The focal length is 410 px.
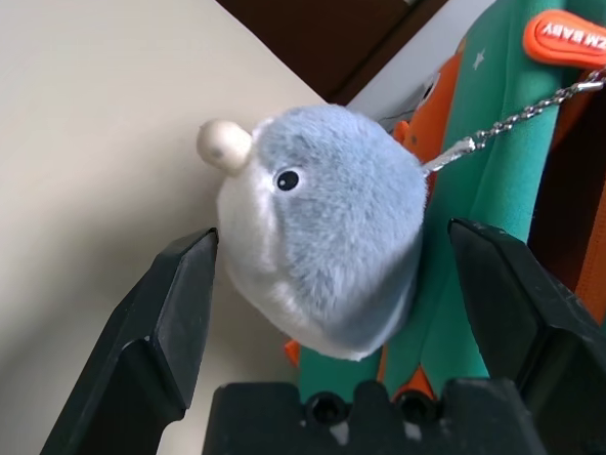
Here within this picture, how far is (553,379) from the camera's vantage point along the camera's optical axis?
0.075 metres

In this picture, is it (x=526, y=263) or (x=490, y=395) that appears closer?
(x=490, y=395)

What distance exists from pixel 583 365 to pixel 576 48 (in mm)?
85

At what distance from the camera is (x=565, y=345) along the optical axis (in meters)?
0.072

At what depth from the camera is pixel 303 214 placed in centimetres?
11.6

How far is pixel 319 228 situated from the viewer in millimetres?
115

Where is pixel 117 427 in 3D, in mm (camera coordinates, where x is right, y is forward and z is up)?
(-33, 71, -35)

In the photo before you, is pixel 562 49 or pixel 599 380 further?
pixel 562 49

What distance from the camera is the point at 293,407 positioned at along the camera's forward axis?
0.207 ft

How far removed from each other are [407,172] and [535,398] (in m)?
0.068

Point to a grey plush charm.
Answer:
[334, 178]

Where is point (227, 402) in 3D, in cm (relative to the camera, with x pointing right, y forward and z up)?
(-1.2, 6.4, -2.8)

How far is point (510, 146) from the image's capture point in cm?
11.4

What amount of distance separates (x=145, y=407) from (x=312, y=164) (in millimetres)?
74

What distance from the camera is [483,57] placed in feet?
0.433

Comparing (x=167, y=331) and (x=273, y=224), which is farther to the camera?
(x=273, y=224)

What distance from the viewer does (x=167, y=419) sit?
0.285ft

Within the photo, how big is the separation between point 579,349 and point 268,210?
7.9cm
